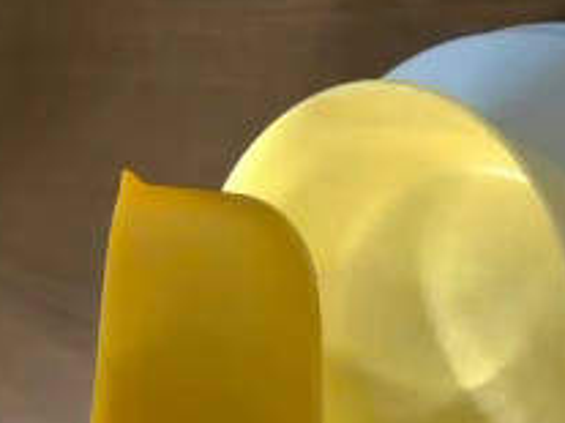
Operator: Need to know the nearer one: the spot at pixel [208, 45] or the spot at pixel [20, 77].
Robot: the spot at pixel [208, 45]
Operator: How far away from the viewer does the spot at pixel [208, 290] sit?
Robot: 4.9 inches
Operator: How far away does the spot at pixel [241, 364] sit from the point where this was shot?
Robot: 4.8 inches
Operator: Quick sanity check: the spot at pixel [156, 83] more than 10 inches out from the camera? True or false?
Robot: true
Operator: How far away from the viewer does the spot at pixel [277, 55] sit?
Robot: 14.6 inches
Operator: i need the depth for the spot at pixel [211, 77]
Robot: 15.9 inches
